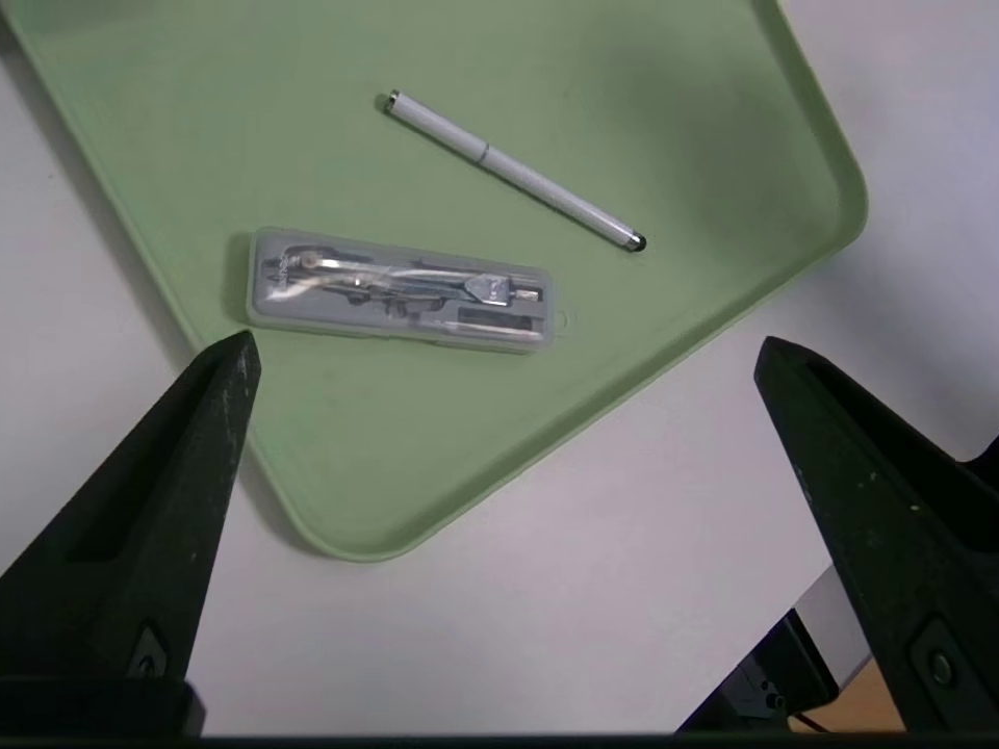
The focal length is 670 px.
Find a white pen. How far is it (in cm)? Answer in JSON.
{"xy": [407, 110], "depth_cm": 28.2}
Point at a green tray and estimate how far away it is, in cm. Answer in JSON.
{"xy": [651, 97], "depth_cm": 35.0}
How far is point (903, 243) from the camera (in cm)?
42.0
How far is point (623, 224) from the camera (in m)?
0.32
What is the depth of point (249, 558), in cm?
23.9
